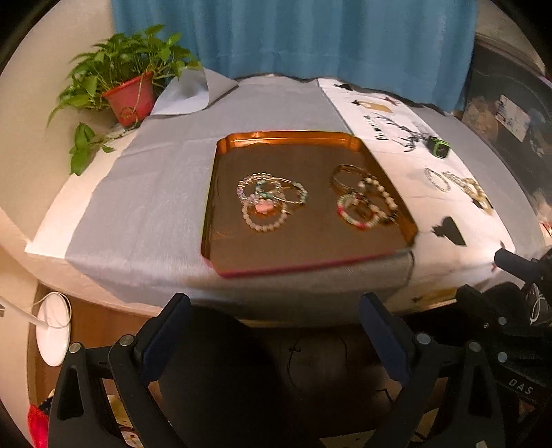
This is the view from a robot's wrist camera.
is the potted plant located at (129,83) further away than 30 inches from cam
Write 1 for yes and 0 for no. 0
So how far away from us is the copper tray located at (283,136) in this picture? Answer in a sentence. From where the picture was taken, the copper tray located at (283,136) is about 13.6 inches away.
Tell me the distance from the viewpoint to point (303,242). Answer in a sentence. From the viewpoint of this photo, point (303,242) is 9.1 inches away.
which one closer to camera, point (401,347) or point (247,178)? Answer in a sentence. From the camera's viewpoint, the closer of point (401,347) and point (247,178) is point (401,347).
Is point (370,231) further away from the camera than point (257,151)? Write 1 for yes and 0 for no. 0
